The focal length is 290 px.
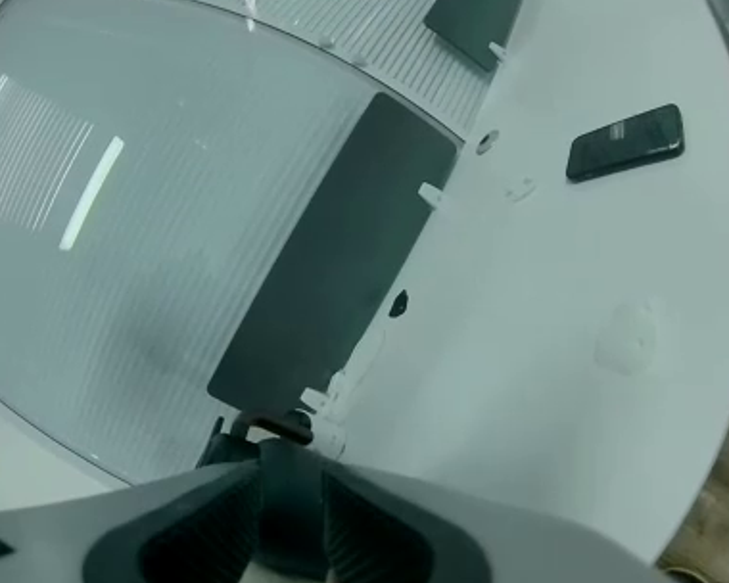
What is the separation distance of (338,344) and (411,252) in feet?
0.843

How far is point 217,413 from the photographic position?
573 mm

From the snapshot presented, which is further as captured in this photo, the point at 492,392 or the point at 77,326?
the point at 77,326

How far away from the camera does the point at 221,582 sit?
0.059 metres

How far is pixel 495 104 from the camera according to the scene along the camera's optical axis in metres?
0.647

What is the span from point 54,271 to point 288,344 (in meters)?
0.598

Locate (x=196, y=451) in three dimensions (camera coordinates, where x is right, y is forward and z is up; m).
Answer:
(-0.393, 0.556, -0.391)

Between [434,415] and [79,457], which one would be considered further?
[79,457]

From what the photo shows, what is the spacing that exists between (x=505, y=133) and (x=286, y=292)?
0.544 metres

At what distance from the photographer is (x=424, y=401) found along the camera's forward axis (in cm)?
36.3

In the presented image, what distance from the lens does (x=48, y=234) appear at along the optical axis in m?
0.429

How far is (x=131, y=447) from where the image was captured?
501 mm

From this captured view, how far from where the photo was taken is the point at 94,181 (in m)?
0.464

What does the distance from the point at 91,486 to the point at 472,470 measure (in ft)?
5.699

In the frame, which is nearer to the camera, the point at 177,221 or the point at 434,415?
the point at 434,415

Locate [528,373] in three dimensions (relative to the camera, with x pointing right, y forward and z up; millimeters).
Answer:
(158, 263, -72)

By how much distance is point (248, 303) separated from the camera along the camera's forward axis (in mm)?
589
